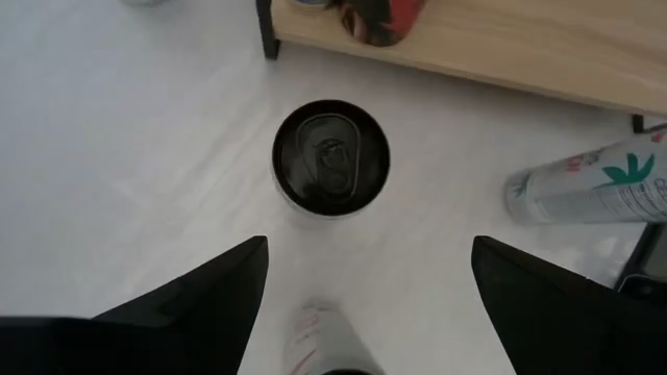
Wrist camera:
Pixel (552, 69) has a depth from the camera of 30.4 centimeters.
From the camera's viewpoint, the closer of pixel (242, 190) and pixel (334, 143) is pixel (334, 143).
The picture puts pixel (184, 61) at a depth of 30.8 centimeters.
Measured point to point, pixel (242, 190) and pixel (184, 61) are 13.1 centimeters apart.
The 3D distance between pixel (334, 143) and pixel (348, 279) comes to 18.0 centimeters.
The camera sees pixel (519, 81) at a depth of 29.8 centimeters.
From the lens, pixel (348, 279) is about 30.1 centimeters away.
